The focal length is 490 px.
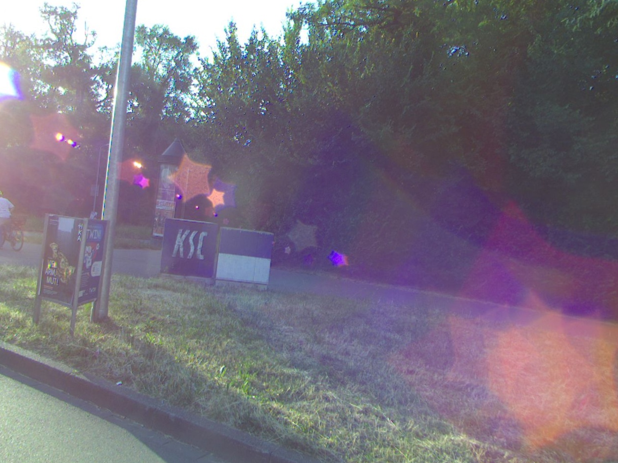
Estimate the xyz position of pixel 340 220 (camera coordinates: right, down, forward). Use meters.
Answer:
(1.04, -0.34, 16.76)

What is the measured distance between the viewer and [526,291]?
578 inches

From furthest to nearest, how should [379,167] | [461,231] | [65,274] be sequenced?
[379,167], [461,231], [65,274]

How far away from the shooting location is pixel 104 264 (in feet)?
17.5

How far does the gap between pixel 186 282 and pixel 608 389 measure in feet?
23.4

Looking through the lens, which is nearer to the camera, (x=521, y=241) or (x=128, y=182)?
(x=521, y=241)

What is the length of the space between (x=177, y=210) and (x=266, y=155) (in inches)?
334

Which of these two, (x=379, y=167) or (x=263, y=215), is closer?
(x=379, y=167)

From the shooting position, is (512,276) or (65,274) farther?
(512,276)

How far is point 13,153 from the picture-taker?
1438 inches

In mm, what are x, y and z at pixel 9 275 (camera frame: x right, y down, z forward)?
(-5366, 756, 8204)

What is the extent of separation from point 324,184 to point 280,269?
10.7 ft

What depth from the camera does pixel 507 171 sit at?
15.5 m

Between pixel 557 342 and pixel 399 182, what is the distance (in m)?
8.04

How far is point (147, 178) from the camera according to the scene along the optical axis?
2032 inches

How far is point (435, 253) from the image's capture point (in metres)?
15.7

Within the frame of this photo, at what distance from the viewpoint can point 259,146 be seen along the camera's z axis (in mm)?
17804

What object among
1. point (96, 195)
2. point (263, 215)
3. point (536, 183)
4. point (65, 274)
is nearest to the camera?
point (65, 274)

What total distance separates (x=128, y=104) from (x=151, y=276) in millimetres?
5867

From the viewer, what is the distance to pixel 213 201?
211 ft

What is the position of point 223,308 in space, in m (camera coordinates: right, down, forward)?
(-1.32, 1.13, 7.36)

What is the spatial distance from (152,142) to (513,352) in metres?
52.2

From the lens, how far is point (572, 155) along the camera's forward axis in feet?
44.9
